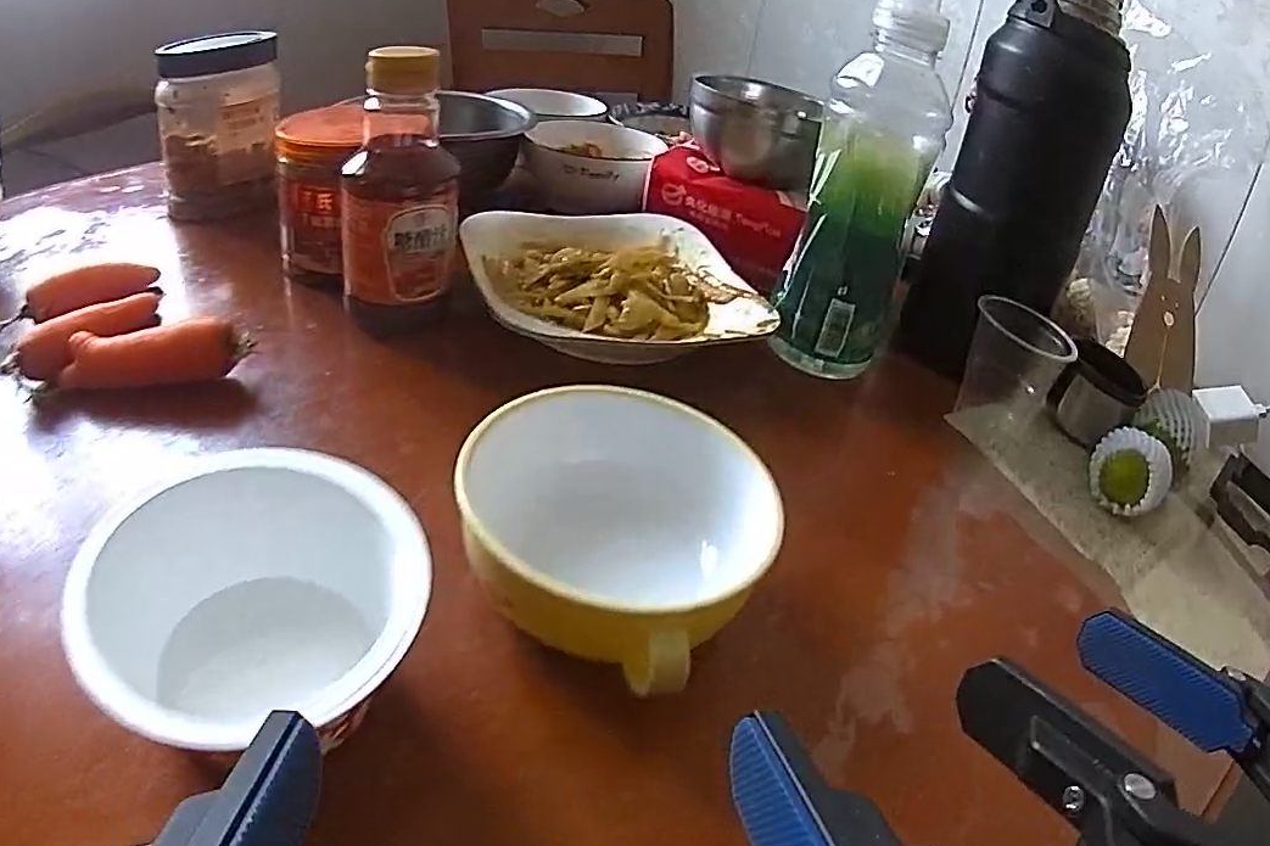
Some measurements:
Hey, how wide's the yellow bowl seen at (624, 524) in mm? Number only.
111
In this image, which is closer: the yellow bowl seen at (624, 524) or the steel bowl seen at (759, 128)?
yellow bowl
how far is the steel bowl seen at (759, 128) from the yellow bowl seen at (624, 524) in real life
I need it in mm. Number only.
299
